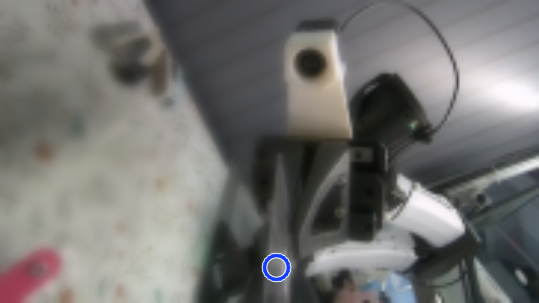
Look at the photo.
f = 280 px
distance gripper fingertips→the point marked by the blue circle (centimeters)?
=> About 1.2 centimetres from the point marked by the blue circle.
